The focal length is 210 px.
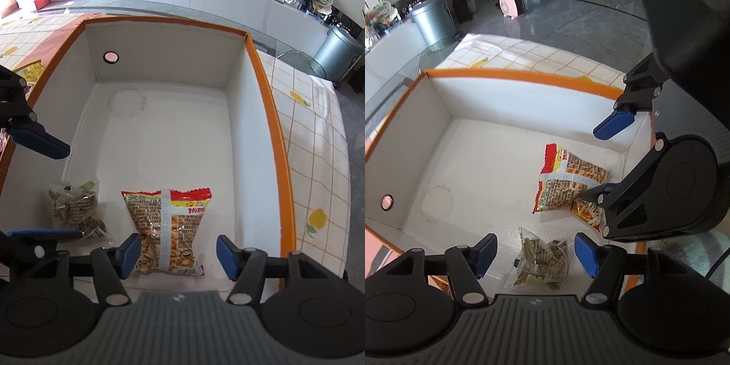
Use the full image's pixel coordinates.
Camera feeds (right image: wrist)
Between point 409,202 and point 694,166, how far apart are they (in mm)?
324

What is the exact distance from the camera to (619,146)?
0.266m

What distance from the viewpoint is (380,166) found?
7.61 inches

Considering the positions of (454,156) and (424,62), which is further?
(424,62)

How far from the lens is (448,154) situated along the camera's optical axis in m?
0.288

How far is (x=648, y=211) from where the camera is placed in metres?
0.105

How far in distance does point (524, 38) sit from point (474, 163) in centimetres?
120.2

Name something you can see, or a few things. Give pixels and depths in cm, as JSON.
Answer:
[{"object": "red-and-yellow snack bag", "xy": [568, 183], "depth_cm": 22.0}]

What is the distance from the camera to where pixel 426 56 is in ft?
3.724

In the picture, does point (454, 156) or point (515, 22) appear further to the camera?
point (515, 22)

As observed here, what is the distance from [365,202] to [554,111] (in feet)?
0.844

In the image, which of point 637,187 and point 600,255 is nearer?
point 600,255

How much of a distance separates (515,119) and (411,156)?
0.157 metres

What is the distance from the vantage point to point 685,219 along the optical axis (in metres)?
0.079

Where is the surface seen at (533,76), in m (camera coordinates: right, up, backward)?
(-0.014, 0.113, -0.201)

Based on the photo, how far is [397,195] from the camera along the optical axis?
23.3cm

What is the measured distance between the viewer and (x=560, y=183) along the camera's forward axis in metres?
0.221

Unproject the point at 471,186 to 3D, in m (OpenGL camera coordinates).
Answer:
(-0.102, -0.005, -0.268)
